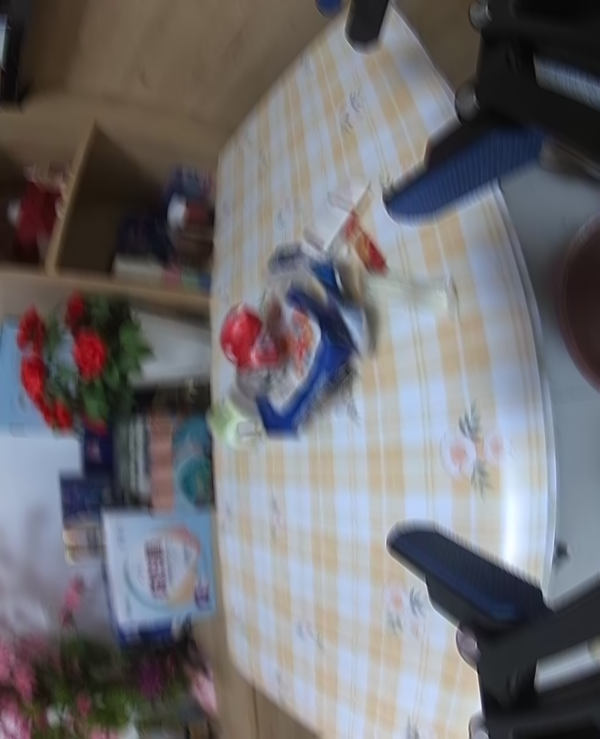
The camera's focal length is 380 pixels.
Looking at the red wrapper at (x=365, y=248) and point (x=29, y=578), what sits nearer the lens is the red wrapper at (x=365, y=248).
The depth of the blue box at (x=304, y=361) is 40.7 centimetres.
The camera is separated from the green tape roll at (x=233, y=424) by 50.8 centimetres.
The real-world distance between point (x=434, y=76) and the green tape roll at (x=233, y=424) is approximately 53.6 centimetres.
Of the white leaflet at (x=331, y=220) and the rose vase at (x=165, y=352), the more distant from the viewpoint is the rose vase.
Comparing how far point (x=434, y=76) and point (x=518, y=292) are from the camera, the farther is point (x=434, y=76).
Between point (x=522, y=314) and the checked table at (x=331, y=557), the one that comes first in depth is point (x=522, y=314).
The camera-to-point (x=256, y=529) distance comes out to 56.2 centimetres.
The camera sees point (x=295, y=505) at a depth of 48.7 centimetres.
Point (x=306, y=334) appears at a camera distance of 41.1 centimetres.
